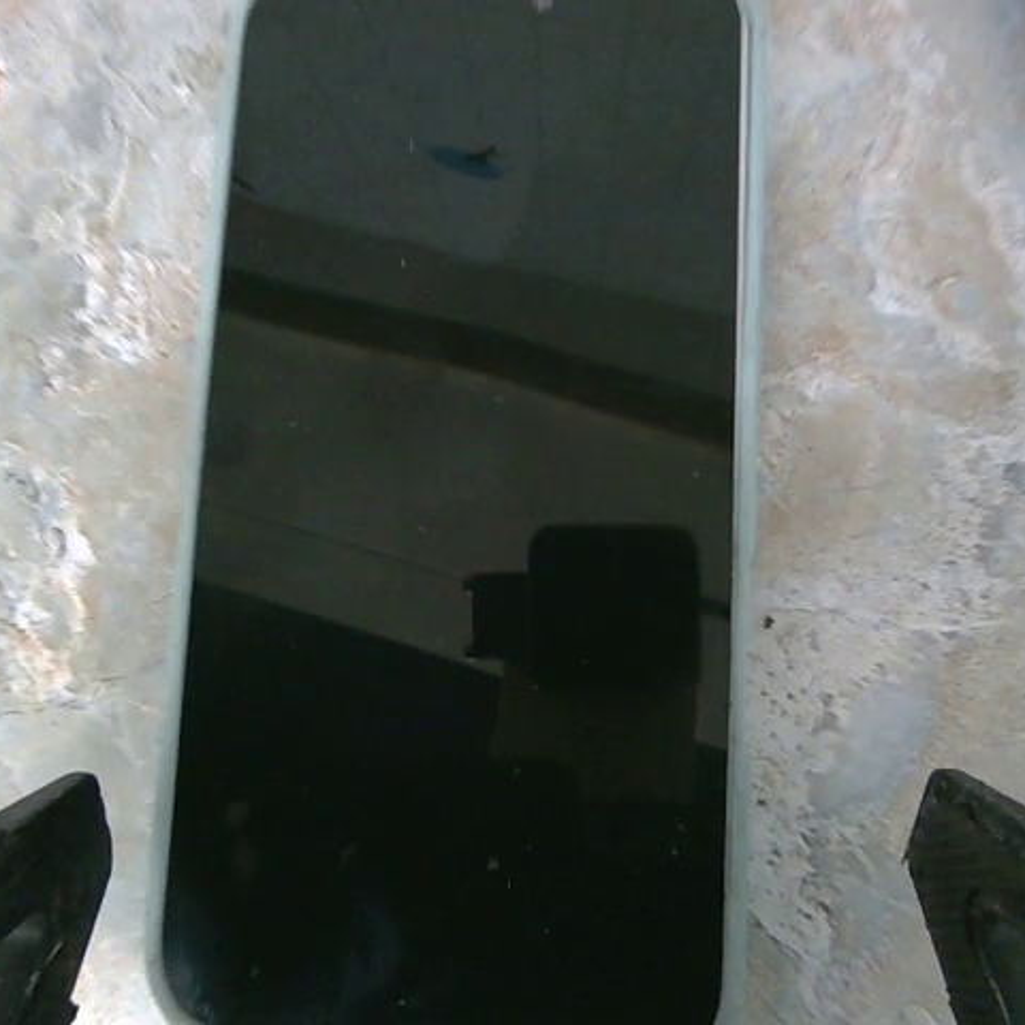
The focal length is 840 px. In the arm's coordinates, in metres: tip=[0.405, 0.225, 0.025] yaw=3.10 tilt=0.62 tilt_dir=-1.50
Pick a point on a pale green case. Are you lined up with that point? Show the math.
Pale green case: at (466, 534)
Where the gripper would land if lowered vertically: (518, 804)
Offset right in the picture ≈ -0.006 m
Offset up in the picture ≈ 0.034 m
Picture right, in the arm's axes = (cos(yaw), sin(yaw)) = (cos(3.10), sin(3.10)) = (-0.999, 0.042)
Picture up, in the arm's axes = (-sin(yaw), cos(yaw)) = (-0.042, -0.999)
Move = offset right * picture right + offset up * picture up = -0.006 * (-0.999, 0.042) + 0.034 * (-0.042, -0.999) = (0.005, -0.034) m
Target = tip + move = (0.405, 0.225) + (0.005, -0.034) = (0.410, 0.191) m
Length of the move = sqrt(0.005^2 + (-0.034)^2) = 0.034 m
Lined up (within 0.02 m)? 0.034 >= 0.02, so no
